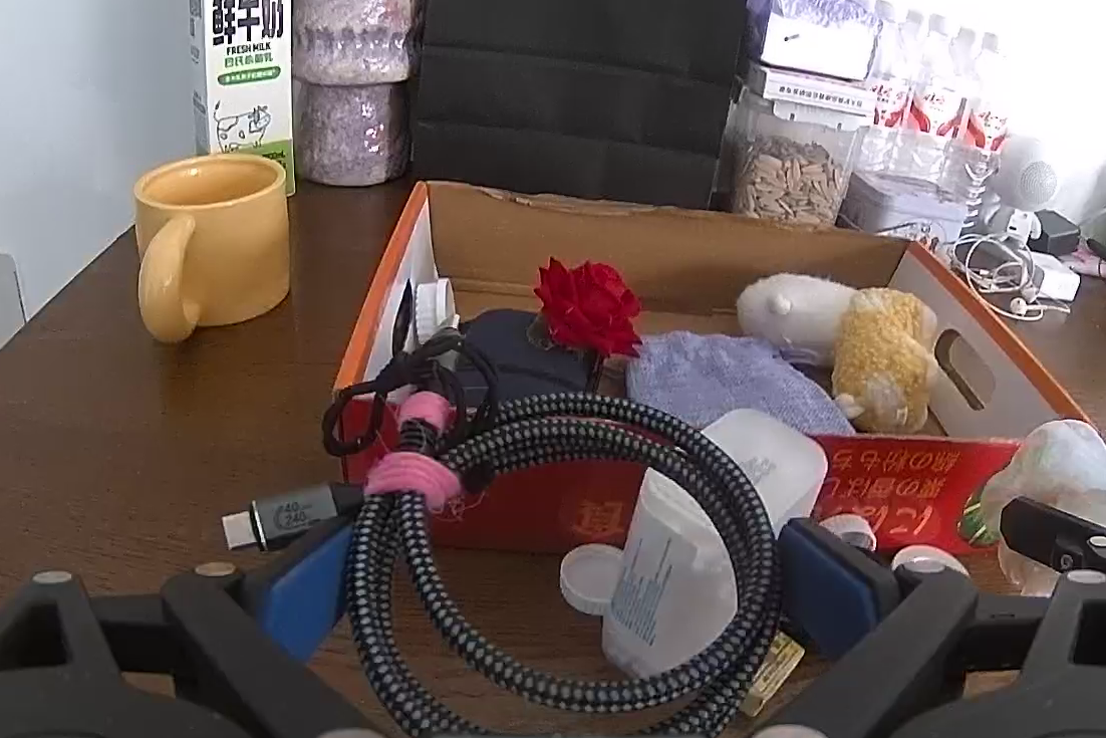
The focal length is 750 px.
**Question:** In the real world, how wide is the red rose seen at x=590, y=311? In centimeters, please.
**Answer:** My estimate is 4.9 cm.

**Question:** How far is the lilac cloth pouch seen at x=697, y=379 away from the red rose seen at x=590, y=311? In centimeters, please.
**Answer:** Roughly 7.0 cm.

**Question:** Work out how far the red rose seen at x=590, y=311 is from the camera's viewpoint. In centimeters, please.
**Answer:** Roughly 35.2 cm.

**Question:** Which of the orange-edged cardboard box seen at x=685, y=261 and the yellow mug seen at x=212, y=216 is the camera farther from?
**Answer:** The farther one is the orange-edged cardboard box.

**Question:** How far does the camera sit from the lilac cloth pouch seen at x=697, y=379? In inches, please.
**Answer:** The lilac cloth pouch seen at x=697, y=379 sits about 14.9 in away.

